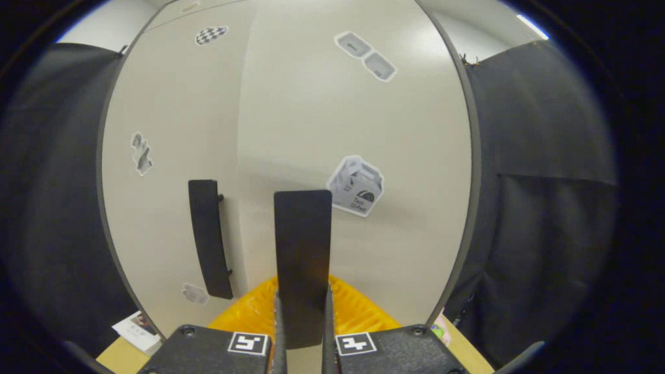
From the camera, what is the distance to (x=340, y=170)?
7.31 inches

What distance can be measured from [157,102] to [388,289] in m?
0.39

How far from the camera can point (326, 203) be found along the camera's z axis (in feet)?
0.39

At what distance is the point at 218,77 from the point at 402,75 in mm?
207

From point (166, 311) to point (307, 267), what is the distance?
1.086ft

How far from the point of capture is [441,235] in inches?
8.70

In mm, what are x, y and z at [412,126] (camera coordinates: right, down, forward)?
(81, -69, 193)

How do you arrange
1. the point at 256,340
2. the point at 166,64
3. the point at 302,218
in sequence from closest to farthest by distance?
1. the point at 256,340
2. the point at 302,218
3. the point at 166,64

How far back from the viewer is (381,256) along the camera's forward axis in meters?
0.21

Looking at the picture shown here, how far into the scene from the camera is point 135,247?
186 mm

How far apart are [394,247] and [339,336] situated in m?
0.16

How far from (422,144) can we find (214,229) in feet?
0.75

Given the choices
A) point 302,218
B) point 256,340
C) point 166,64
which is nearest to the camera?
point 256,340

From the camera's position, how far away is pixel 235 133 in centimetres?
19.8

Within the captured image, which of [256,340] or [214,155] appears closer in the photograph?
[256,340]

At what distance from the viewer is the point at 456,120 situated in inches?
8.07

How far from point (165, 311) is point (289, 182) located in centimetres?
34.1

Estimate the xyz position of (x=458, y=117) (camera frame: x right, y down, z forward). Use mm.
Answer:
(154, -94, 205)

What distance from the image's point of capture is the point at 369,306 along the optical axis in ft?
0.31

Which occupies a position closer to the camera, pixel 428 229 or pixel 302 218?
pixel 302 218

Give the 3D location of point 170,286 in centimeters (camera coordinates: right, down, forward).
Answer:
(-22.7, 16.2, 20.2)

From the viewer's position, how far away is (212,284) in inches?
7.05

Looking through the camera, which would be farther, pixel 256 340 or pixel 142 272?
pixel 142 272
